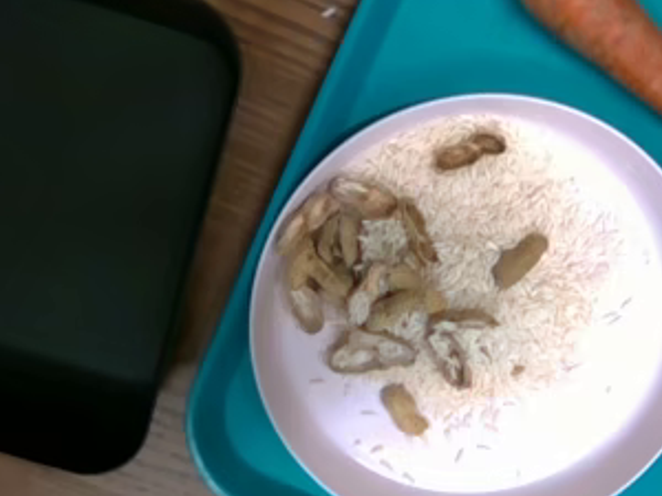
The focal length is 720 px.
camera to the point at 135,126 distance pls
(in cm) The depth is 29.6 cm.
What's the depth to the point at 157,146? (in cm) The point at 157,146 sits about 29.7 cm away.
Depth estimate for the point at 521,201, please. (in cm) About 28.9 cm.
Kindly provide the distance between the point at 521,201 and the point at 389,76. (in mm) They're about 73 mm apart.
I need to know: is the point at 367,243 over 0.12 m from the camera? yes
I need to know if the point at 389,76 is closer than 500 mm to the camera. yes
